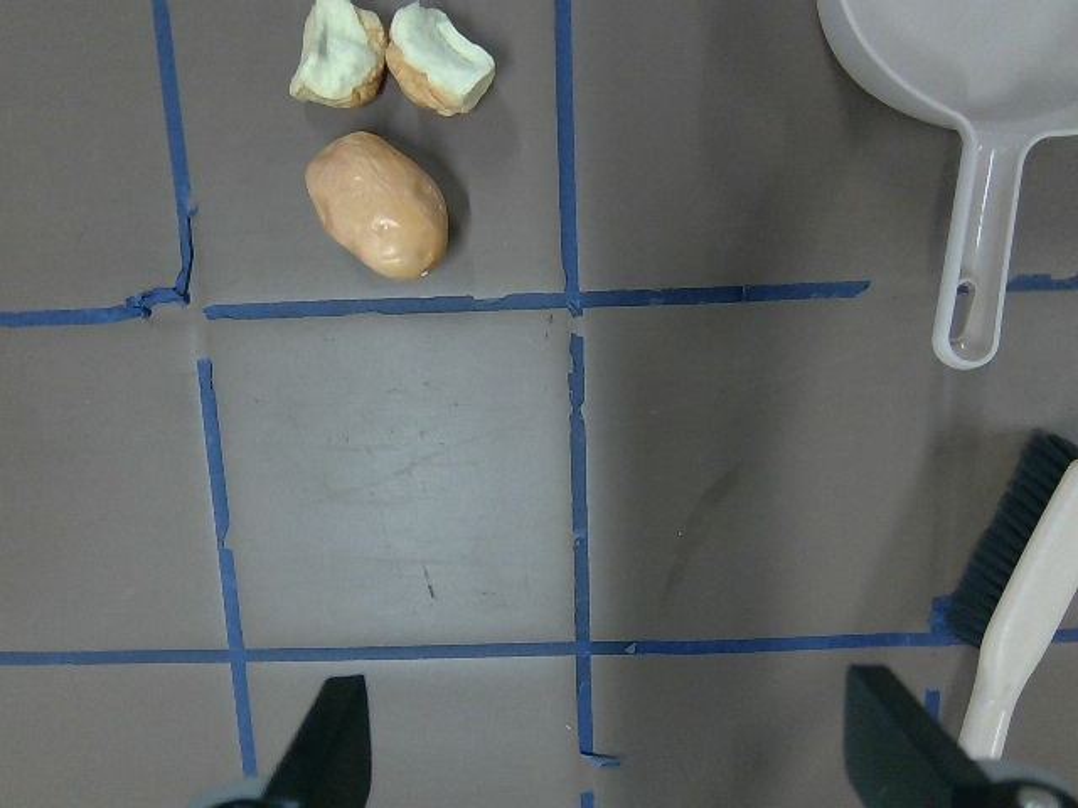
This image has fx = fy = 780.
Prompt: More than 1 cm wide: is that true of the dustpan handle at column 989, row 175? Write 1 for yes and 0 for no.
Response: 1

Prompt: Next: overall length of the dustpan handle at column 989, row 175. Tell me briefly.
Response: About 12.6 cm, I think.

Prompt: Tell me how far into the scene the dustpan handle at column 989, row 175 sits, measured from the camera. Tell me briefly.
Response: It's 41.0 cm away.

